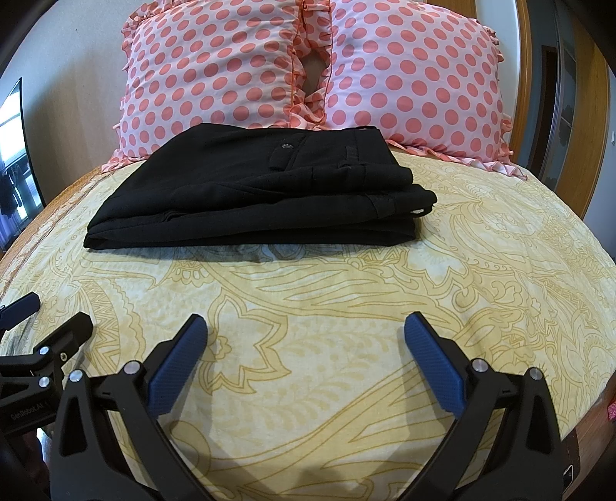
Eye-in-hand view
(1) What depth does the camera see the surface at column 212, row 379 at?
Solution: 91 mm
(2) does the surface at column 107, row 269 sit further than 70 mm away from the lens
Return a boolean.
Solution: true
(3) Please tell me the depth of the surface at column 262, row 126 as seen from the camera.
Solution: 371 mm
